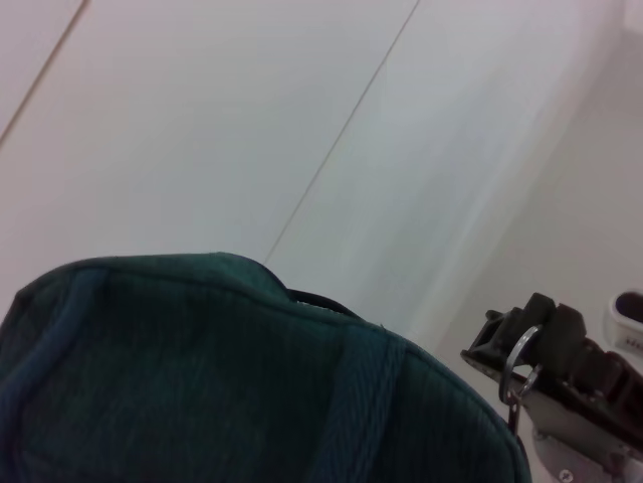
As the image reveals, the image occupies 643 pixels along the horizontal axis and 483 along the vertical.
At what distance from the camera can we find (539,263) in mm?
1506

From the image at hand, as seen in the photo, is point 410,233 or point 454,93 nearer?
point 454,93

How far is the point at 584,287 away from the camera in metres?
1.477

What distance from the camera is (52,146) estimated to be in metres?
0.422

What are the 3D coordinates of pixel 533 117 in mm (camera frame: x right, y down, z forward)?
(438, -255, 1236)

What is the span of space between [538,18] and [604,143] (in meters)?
0.637

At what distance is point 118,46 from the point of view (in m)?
0.423

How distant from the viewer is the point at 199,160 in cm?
53.9

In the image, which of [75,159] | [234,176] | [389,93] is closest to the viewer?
[75,159]

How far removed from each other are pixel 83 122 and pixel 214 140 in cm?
13.2

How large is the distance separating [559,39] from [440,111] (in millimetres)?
414

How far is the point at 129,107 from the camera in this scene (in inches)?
17.88

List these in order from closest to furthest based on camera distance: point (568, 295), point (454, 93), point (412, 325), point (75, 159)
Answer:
point (75, 159) < point (454, 93) < point (412, 325) < point (568, 295)

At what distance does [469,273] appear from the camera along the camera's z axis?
142.9 cm

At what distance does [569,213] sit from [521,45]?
63.7 cm

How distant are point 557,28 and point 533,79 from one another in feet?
0.305

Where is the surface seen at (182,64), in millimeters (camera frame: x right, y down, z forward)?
(-102, -138, 473)

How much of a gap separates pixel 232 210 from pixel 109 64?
21.5cm

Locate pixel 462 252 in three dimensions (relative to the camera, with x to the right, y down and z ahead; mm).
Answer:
(313, 16, 1303)

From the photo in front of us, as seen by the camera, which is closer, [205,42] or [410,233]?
[205,42]

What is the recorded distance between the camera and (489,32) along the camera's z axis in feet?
2.877

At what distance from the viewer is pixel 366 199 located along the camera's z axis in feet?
2.725

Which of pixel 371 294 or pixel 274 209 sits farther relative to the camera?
pixel 371 294
